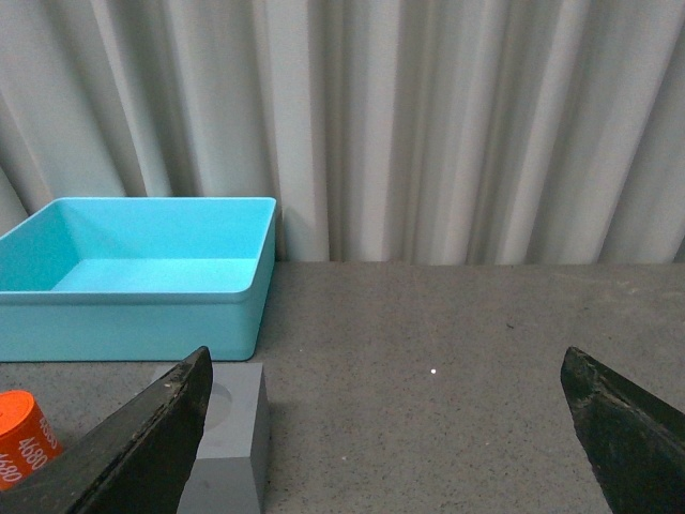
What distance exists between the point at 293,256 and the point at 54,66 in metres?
0.40

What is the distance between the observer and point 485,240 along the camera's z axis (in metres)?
0.69

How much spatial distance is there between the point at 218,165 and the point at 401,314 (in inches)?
13.05

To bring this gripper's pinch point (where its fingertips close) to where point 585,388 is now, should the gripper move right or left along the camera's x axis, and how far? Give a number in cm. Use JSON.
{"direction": "right", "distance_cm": 4.4}

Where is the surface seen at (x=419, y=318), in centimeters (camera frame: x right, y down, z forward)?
(9.7, 7.2, 54.6)

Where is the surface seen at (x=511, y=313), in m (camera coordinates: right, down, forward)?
(0.220, 0.067, 0.557)

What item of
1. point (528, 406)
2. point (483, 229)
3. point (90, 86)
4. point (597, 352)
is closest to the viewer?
point (528, 406)

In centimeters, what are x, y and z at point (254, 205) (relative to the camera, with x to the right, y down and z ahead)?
(-13.0, -8.3, 62.2)

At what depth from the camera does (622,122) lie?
56.2cm

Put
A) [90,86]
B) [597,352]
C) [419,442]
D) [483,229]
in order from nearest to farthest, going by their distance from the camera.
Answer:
[419,442], [597,352], [90,86], [483,229]

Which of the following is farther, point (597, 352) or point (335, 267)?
point (335, 267)

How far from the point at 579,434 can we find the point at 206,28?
0.57 metres

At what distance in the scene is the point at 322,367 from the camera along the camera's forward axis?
469 mm

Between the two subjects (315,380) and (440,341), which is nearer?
(315,380)

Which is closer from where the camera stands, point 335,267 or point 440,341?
point 440,341

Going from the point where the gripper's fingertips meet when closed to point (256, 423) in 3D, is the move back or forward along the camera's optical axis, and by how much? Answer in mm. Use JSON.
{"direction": "forward", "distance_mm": 218}

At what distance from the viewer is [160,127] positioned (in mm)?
591

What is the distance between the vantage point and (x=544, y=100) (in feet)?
1.78

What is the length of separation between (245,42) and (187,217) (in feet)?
0.84

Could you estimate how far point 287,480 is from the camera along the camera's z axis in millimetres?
355

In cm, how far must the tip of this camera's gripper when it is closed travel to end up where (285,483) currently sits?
30.4

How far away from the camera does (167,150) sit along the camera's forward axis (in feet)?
2.01

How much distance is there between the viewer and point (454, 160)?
59.5 centimetres

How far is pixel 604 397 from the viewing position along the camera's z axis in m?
0.08

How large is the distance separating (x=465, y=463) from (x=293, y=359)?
0.679ft

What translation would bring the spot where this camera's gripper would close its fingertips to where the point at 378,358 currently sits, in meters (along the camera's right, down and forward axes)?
(0.032, 0.086, 0.382)

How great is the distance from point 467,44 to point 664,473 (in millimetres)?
555
